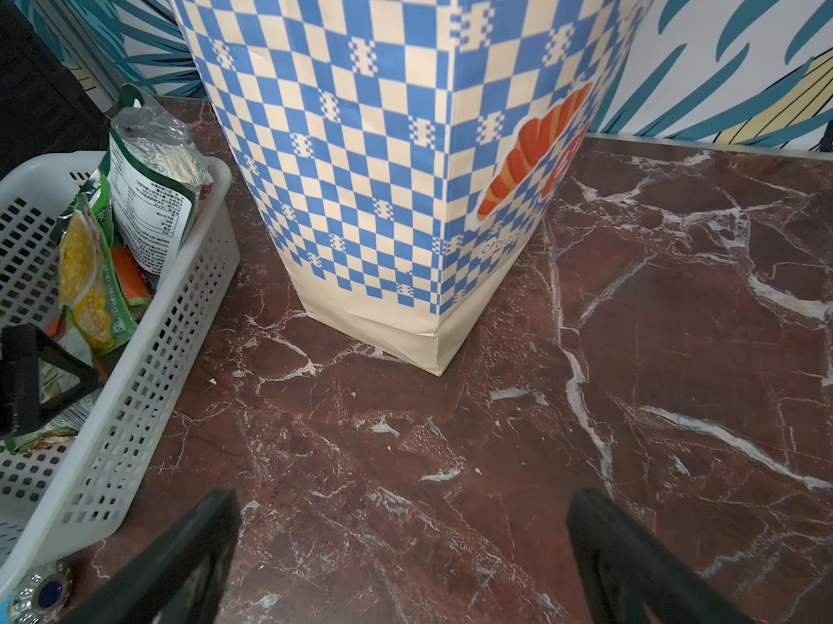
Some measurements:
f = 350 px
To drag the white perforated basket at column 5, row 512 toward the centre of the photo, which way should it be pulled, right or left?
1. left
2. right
2
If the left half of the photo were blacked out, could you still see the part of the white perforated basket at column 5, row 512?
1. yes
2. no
2
